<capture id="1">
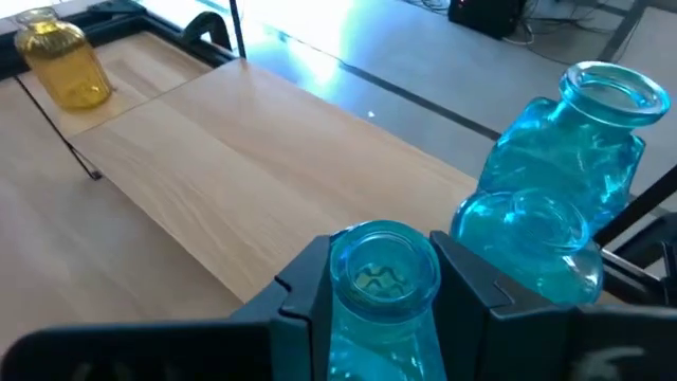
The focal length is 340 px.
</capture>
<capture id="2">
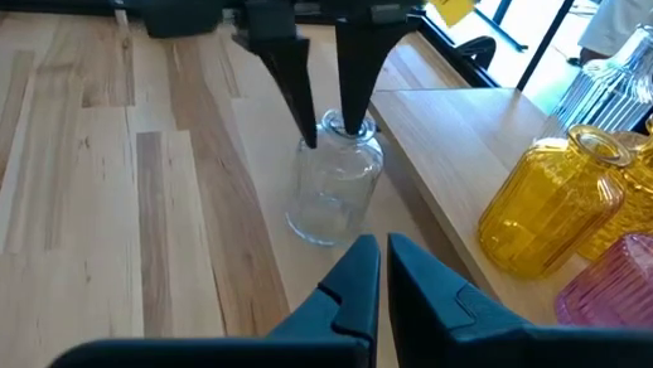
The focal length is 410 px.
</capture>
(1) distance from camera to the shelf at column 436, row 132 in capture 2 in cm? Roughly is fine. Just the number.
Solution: 37
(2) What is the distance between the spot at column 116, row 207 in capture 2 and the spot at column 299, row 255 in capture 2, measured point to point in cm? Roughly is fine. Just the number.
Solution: 14
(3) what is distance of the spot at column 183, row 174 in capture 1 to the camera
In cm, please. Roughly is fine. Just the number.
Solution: 28
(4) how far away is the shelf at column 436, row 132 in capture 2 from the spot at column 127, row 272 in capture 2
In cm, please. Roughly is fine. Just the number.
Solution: 27
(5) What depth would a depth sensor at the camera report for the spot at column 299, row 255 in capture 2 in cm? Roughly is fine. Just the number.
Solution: 30
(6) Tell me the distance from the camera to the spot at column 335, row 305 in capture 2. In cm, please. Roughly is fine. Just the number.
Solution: 7
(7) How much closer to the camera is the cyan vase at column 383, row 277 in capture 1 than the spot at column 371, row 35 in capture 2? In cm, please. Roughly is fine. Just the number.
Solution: 14
